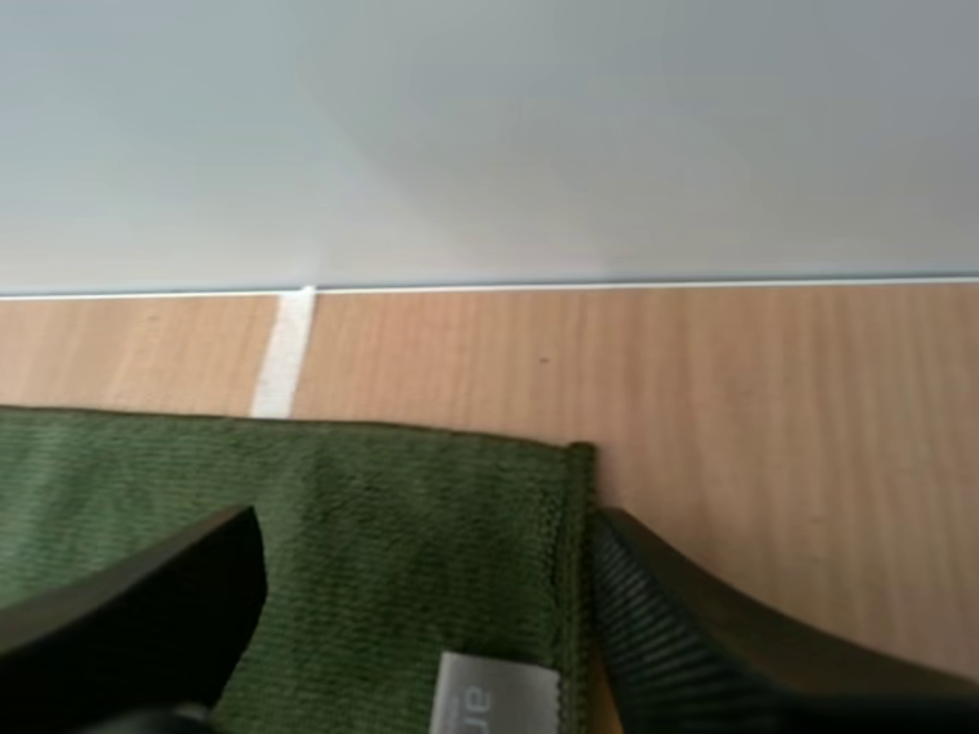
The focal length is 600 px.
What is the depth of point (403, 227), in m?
0.129
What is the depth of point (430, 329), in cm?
15.2
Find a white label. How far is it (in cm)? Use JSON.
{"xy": [490, 696], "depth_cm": 11.7}
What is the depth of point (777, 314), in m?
0.128
